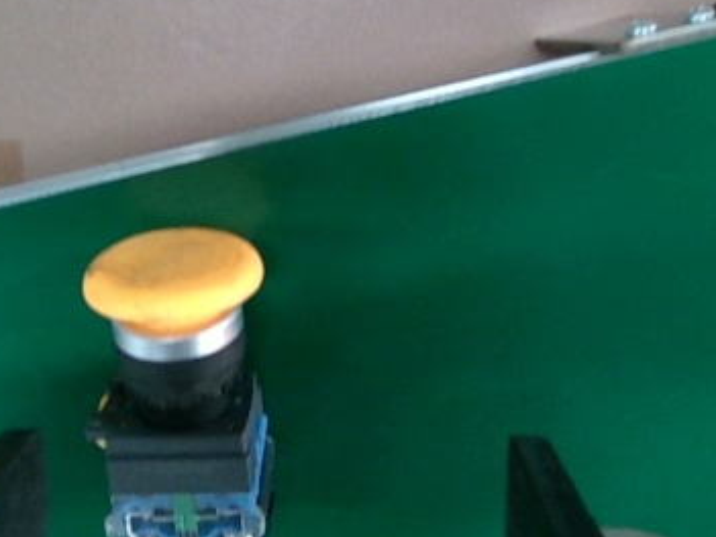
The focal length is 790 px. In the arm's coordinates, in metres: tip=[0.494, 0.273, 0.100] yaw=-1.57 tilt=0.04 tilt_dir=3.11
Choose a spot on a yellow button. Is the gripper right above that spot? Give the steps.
Yellow button: at (178, 393)
Going straight down, the gripper lands at: (291, 381)
Gap right in the image ≈ -0.023 m
Gap up in the image ≈ 0.010 m
Image right, in the arm's axes = (cos(yaw), sin(yaw)) = (cos(-1.57), sin(-1.57)) = (0.001, -1.000)
Image up, in the arm's axes = (-sin(yaw), cos(yaw)) = (1.000, 0.001)
Move = gap right × image right + gap up × image up = -0.023 × (0.001, -1.000) + 0.010 × (1.000, 0.001) = (0.010, 0.023) m
New position = tip + move = (0.494, 0.273) + (0.010, 0.023) = (0.504, 0.296) m
Length of the move = √(0.010² + 0.023²) = 0.025 m
Lined up (within 0.02 m)? 0.025 ≥ 0.02, so no
